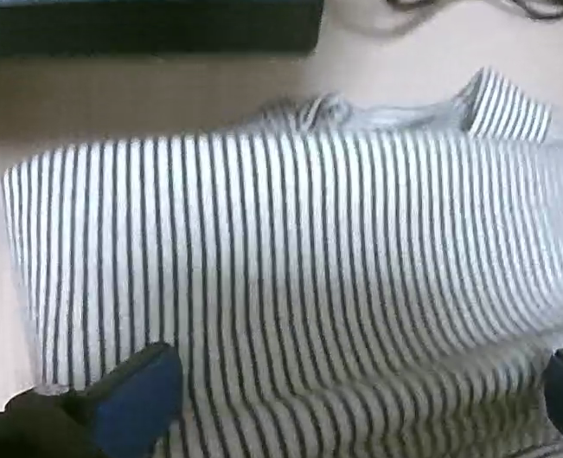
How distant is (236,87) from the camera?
0.267 metres

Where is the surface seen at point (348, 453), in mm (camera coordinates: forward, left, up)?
(155, -16, -56)

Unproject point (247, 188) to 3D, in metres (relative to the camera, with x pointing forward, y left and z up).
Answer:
(0.174, 0.009, 0.011)

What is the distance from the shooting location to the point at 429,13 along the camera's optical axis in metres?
0.334

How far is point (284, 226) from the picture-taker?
17.4 cm

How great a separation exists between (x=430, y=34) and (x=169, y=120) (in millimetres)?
153

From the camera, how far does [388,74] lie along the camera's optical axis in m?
0.292

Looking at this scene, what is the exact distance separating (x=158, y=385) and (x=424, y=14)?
0.268 metres

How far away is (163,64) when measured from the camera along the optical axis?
10.61 inches

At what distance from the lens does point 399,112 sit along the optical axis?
0.867 feet

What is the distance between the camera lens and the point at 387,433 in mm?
158

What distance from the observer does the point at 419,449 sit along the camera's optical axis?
159mm

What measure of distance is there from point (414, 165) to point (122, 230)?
8.7cm

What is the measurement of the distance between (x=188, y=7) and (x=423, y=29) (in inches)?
8.76

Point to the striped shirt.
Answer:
(359, 234)
